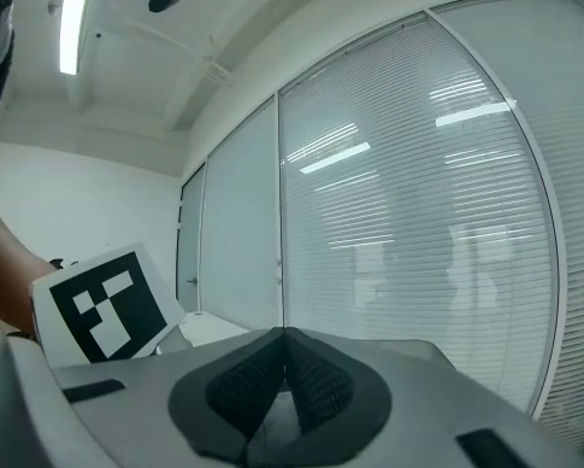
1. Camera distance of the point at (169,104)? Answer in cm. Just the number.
198.6
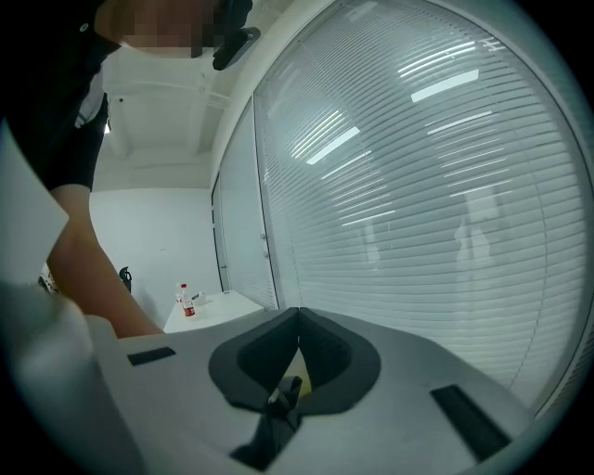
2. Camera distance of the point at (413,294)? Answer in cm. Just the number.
25.8
